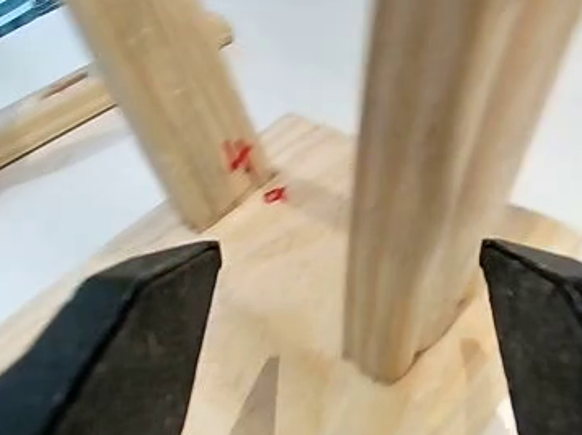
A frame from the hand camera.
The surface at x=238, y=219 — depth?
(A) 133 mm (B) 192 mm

B

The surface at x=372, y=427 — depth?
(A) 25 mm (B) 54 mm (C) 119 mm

C

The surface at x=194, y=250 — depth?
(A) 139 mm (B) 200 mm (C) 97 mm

C

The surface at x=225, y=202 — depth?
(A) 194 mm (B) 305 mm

A

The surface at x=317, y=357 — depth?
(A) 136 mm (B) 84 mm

A

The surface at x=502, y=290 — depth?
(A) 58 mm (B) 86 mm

B

